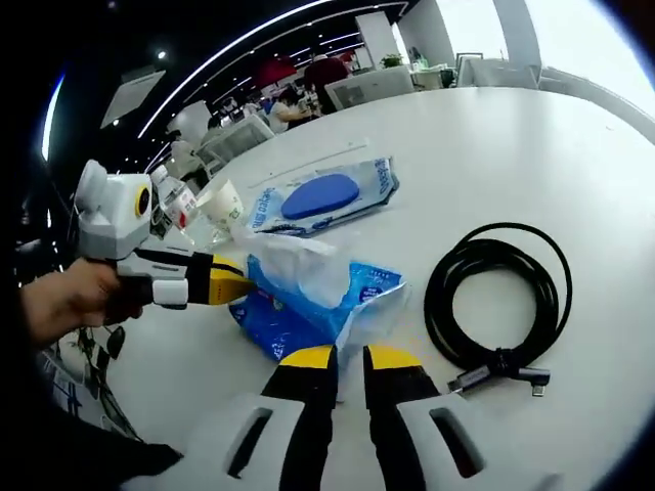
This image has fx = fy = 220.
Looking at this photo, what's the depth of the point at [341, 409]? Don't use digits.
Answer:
twelve centimetres
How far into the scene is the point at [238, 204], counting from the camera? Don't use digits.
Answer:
thirty-three centimetres
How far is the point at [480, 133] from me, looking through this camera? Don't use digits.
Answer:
thirty-three centimetres
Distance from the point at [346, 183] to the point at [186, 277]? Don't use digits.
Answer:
twenty-four centimetres
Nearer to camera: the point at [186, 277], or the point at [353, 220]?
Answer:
the point at [186, 277]
